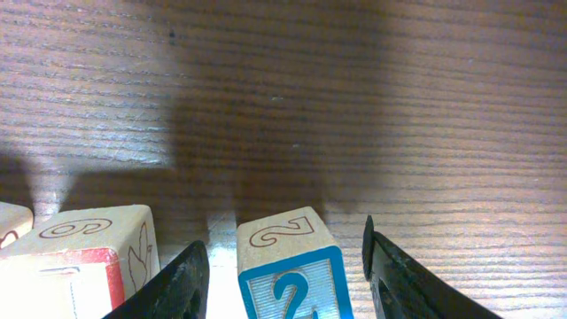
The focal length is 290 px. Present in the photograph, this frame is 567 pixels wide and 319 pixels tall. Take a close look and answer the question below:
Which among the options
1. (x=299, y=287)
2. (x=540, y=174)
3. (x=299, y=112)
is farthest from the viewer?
(x=540, y=174)

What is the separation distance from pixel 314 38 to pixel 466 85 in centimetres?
6.2

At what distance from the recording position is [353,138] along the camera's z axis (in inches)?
4.17

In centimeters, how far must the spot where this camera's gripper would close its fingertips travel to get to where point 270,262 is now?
2.0

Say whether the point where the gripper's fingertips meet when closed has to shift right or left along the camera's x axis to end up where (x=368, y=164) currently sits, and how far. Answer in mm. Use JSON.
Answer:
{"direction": "right", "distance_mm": 33}

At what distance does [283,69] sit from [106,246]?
0.07 m

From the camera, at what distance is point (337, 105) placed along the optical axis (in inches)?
4.04

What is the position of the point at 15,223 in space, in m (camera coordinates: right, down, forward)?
(-0.079, 0.020, 0.085)

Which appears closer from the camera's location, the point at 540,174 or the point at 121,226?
the point at 121,226

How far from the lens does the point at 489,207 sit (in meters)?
0.12

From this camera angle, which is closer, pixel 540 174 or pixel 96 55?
pixel 96 55

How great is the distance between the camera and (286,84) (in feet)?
0.32

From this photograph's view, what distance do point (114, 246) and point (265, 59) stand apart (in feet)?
0.23

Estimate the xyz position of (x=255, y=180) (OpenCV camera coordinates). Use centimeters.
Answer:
(-0.9, 0.8, 10.3)

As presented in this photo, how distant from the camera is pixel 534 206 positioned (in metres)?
0.13

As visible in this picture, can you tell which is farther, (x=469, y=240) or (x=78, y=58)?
(x=469, y=240)

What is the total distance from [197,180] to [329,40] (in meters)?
0.07

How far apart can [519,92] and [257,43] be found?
106 mm

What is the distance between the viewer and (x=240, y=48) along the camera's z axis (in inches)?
3.68

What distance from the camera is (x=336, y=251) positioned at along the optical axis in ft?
0.26

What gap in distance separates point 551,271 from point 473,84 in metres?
0.10

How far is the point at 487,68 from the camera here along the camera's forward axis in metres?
0.11

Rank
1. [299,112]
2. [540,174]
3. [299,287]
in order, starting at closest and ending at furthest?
[299,287] < [299,112] < [540,174]

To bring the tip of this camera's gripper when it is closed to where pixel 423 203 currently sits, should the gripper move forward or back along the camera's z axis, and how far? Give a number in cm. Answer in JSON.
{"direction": "forward", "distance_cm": 2.1}

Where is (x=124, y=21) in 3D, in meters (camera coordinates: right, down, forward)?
(-0.048, -0.042, 0.087)

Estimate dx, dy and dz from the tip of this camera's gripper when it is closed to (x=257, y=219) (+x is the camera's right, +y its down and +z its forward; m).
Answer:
(-0.008, -0.012, 0.011)

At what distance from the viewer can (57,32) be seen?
84 mm
